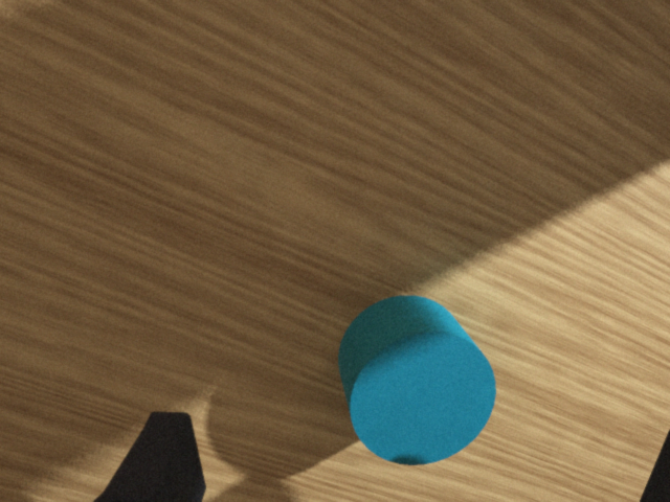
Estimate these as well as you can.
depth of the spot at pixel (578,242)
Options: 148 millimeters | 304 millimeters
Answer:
148 millimeters
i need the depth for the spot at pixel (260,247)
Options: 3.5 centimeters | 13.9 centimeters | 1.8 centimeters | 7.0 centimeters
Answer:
13.9 centimeters
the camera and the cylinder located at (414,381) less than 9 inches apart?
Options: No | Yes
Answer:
Yes
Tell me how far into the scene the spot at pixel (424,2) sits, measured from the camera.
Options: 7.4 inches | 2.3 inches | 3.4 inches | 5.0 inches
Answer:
5.0 inches
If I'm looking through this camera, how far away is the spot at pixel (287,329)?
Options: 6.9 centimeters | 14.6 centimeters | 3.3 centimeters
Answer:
14.6 centimeters
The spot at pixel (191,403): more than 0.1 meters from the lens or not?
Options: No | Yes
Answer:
Yes
